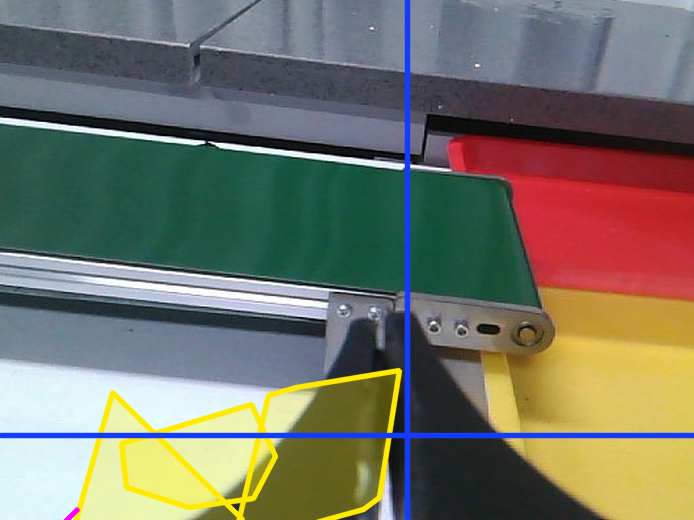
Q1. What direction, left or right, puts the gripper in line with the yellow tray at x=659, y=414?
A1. Right, as far as I can tell.

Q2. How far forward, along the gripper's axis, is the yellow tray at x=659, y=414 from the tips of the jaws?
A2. 19.6 cm ahead.

